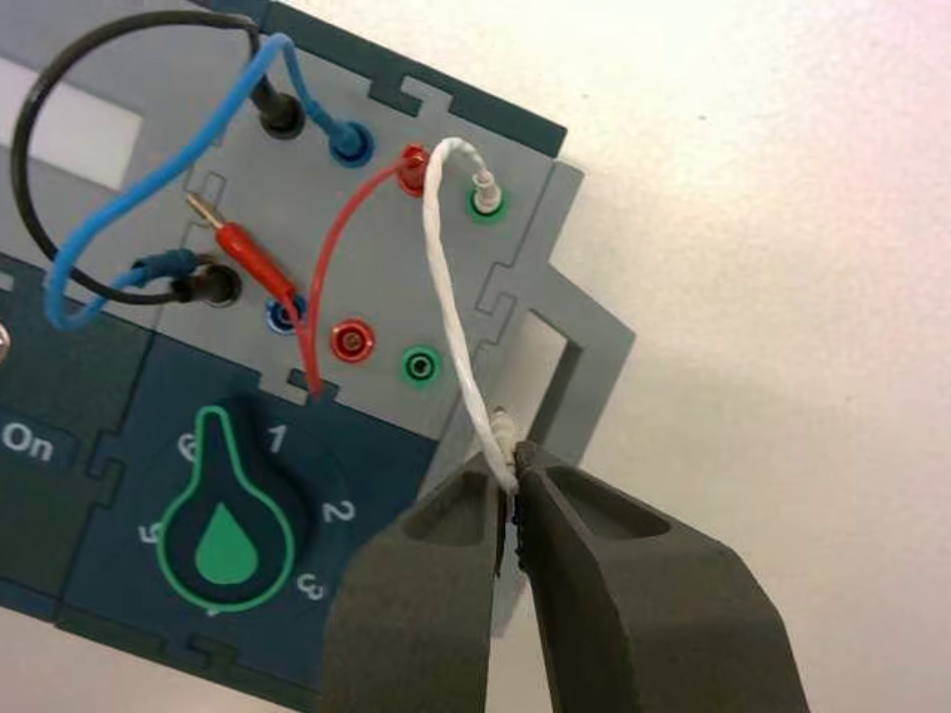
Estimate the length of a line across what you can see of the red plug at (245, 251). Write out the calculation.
Physical size ≈ 4.6 cm
Opposite edges: (187, 193), (291, 297)
Apparent size = √((291 - 187)² + (297 - 193)²) = 147 px
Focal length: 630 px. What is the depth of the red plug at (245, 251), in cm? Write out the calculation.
Distance from the camera = focal length · physical size / apparent size = 630 · 4.6 / 147 = 19.7 cm
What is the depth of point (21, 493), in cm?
20.8
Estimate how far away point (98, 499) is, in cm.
20.9
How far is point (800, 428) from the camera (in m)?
0.302
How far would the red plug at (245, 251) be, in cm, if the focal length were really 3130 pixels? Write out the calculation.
Distance from the camera = focal length · physical size / apparent size = 3130 · 4.6 / 147 = 97.9 cm
